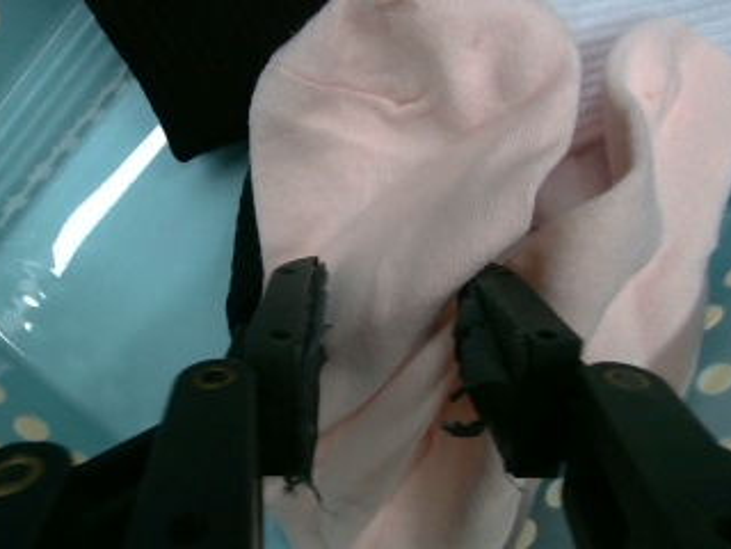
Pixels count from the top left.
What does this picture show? A black two-fingered gripper is positioned around pale pink sock-like fabric, with black ribbed fabric and a shiny clear surface over blue-green nearby.
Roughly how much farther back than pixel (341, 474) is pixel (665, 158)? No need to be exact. 2 centimeters.
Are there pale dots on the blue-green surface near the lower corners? Yes, there are pale dots.
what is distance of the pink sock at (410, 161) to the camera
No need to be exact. 10 centimeters.
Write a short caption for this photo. A black gripper reaches for soft, pale pink fabric.
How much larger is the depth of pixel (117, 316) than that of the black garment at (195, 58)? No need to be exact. 3 centimeters.
